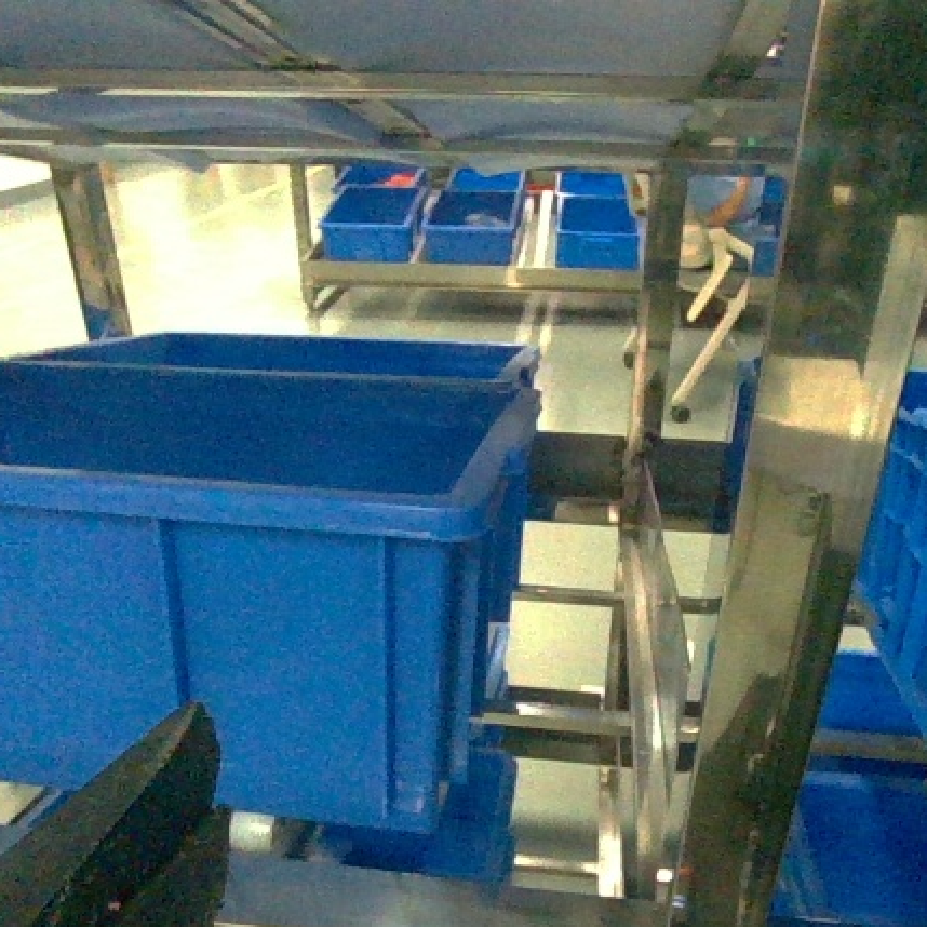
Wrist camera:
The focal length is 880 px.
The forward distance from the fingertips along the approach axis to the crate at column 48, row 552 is 26 cm.
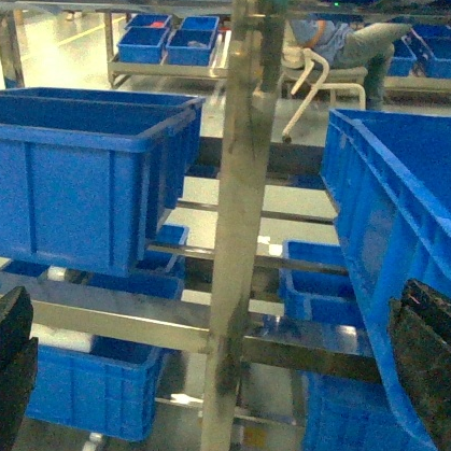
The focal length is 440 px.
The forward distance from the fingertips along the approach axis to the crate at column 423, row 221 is 20 cm.
